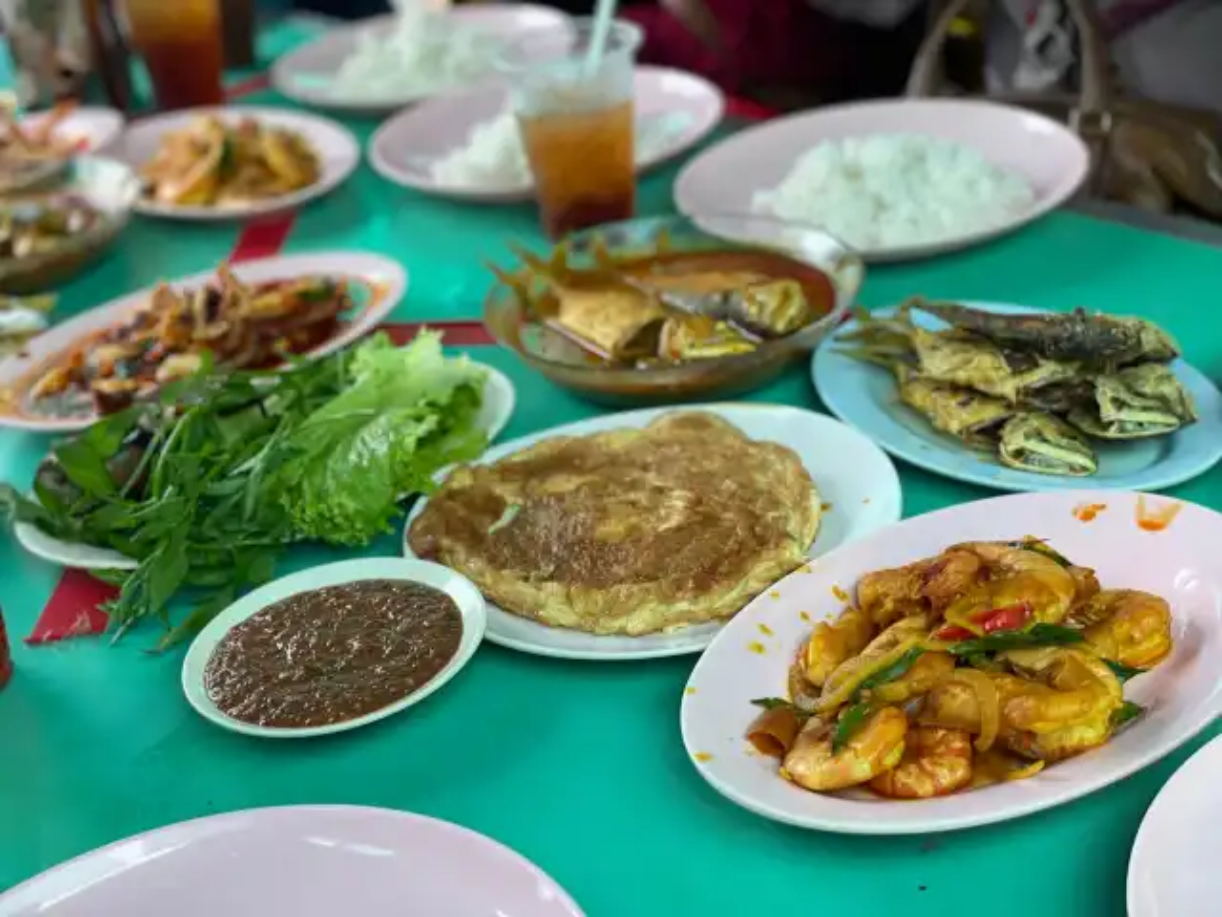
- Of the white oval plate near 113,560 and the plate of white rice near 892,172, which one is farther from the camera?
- The plate of white rice sits farther back.
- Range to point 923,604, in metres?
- The depth is 0.783 m.
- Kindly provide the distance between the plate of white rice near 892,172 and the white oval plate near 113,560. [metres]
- Close to 0.509 m.
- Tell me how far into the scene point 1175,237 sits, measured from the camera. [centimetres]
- Its depth is about 110.4 cm.
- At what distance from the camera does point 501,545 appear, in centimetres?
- Somewhere near 87.2 cm.
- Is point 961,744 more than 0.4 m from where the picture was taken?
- yes
